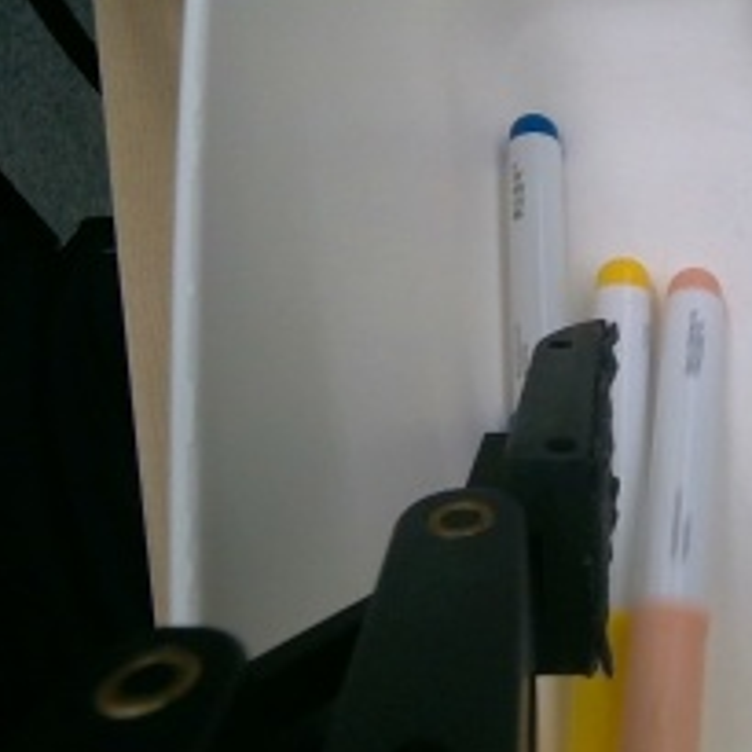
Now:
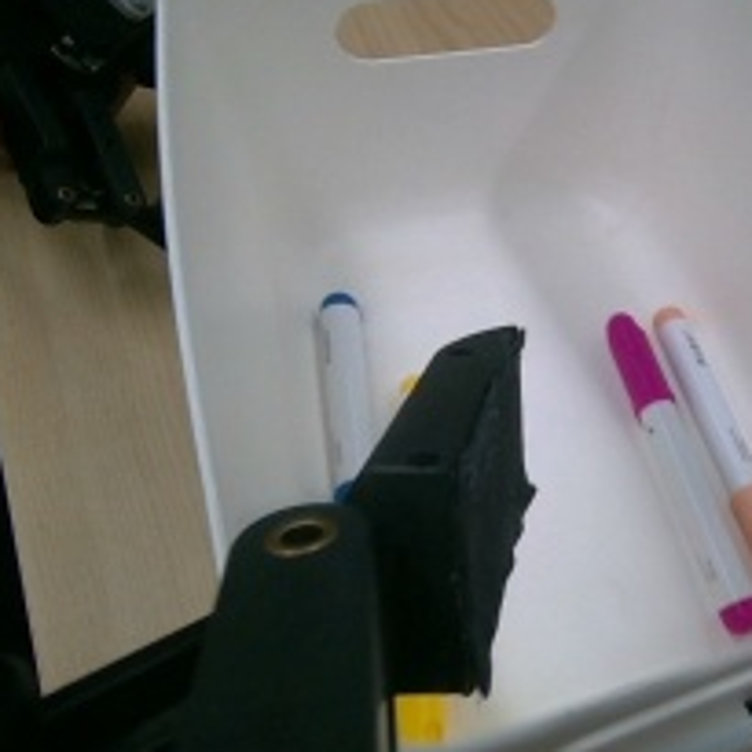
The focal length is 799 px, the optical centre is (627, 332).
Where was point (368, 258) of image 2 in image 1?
[580, 62]
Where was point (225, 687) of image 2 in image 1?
on the gripper
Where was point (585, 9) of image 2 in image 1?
out of view
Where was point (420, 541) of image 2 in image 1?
on the gripper
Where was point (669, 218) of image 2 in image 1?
out of view
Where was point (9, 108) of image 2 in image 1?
moved
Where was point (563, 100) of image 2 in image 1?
out of view
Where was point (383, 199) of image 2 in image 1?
out of view
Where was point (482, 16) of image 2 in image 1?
out of view
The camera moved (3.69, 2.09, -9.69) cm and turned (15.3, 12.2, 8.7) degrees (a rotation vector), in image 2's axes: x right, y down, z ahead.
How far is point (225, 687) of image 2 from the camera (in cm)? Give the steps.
In image 1: it moves with the camera, so can't triangulate
Depth ≈ 5.2 cm
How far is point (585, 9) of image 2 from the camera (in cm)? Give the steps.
In image 1: out of view, so can't triangulate
Depth ≈ 31.5 cm
